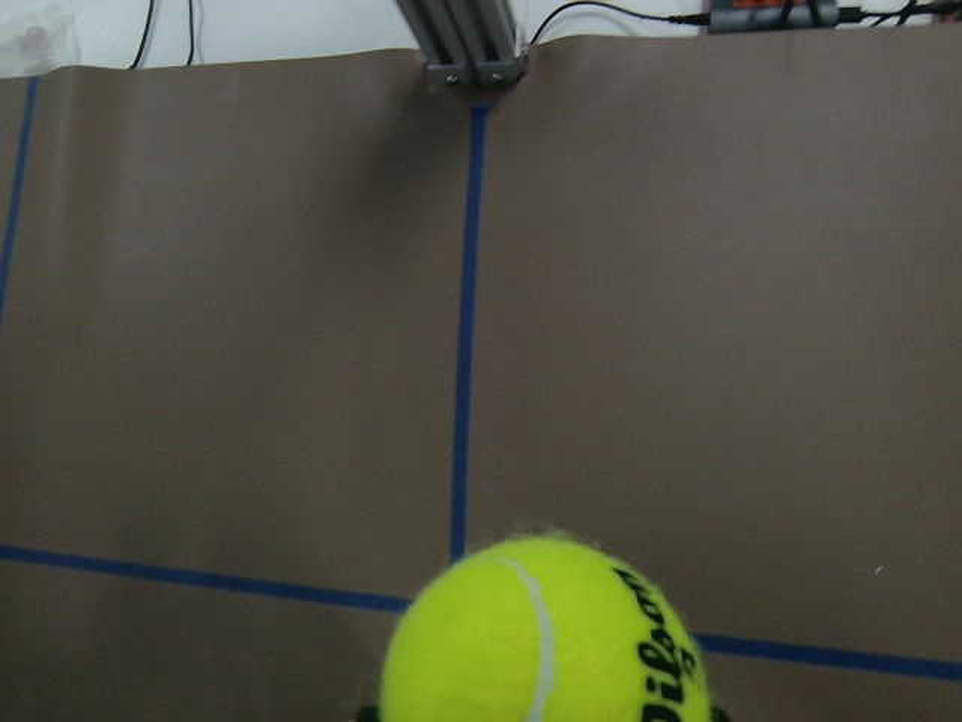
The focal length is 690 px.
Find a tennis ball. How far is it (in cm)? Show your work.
Location: (538, 630)
Edge pixels: (397, 629), (684, 629)
Size in the image = 684 - 397 = 287 px
Real size ≈ 6.7 cm
Depth = focal length * real size / size in the image = 690 * 6.7 / 287 = 16.1 cm
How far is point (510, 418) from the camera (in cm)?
46.1
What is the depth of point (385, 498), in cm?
47.4
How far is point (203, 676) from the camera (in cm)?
48.8
